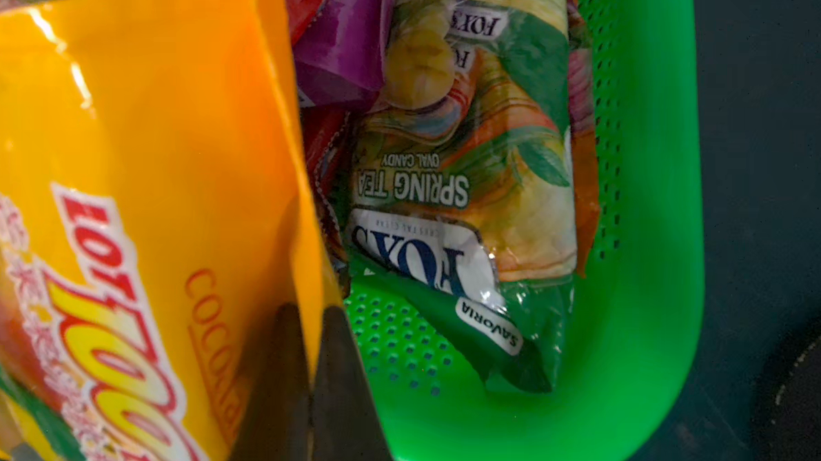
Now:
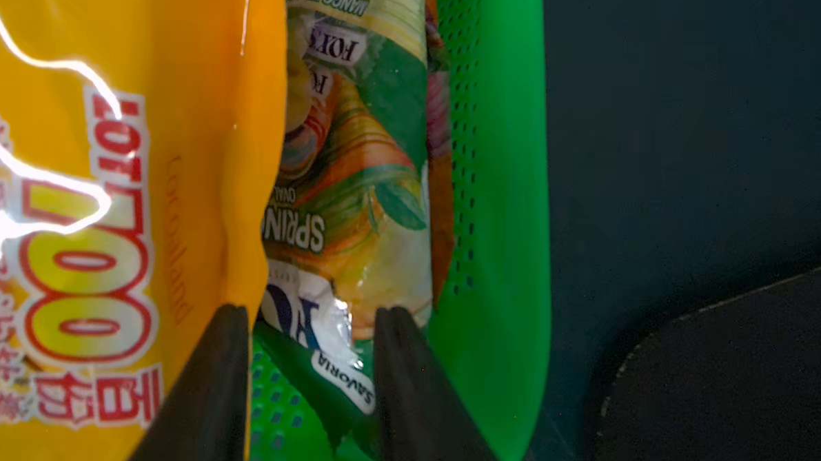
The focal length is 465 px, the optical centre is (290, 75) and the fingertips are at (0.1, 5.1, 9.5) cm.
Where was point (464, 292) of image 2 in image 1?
[610, 255]
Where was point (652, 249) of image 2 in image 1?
out of view
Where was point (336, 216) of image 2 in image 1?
[480, 173]
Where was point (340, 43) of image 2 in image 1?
[481, 21]
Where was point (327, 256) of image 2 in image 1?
[471, 210]
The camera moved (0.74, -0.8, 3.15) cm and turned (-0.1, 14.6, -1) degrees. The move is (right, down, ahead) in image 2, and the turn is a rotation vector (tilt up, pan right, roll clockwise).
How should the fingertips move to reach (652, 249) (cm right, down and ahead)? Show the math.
In image 1: out of view, so can't triangulate
Estimated depth ≈ 20.9 cm
Right of the camera ≈ 16.3 cm
Down from the camera ≈ 7.4 cm
From the fingertips = (right, down, depth) − fingertips = (16.3, 7.4, 20.9) − (0.1, 5.1, 9.5) = (16.2, 2.3, 11.4) cm
Is that point where the fingertips would close? no
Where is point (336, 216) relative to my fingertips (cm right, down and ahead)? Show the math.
In image 1: (480, 173)
Lens distortion: small
Corrected for the turn = (480, 173) rotated by (0.1, -14.6, 1) degrees = (351, 168)
Parallax in y = 168 − 216 = -48 px
Pixels from centre = 168 − 75 = 93 px
Depth = (focal length × move down − pixels from centre × move ahead) / parallax = (465 × (-0.8) − 93 × 3.15) / (-48) = (-372 − 292.95) / (-48) = -664.95 / (-48) = 13.9 cm
Right of the camera ≈ 1.4 cm
Down from the camera ≈ 3.9 cm
From the fingertips = (right, down, depth) − fingertips = (1.4, 3.9, 13.9) − (0.1, 5.1, 9.5) = (1.3, -1.2, 4.4) cm
Is that point where the fingertips would close? no
